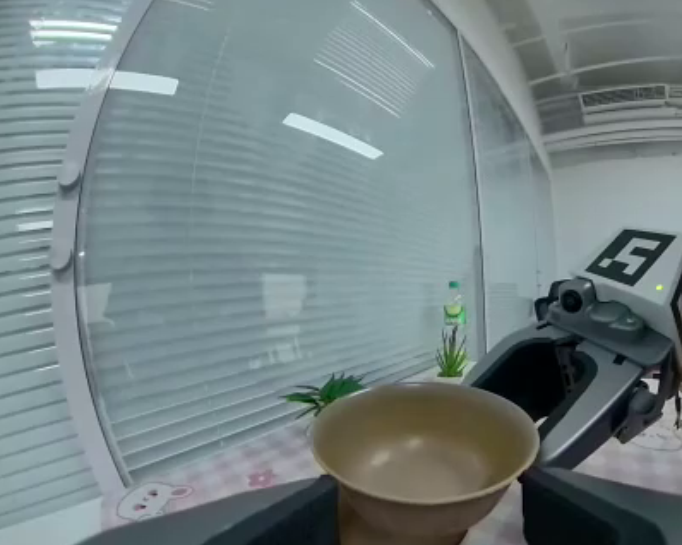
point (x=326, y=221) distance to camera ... 53.4 centimeters.
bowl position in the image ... (x=424, y=458)
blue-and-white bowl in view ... No.
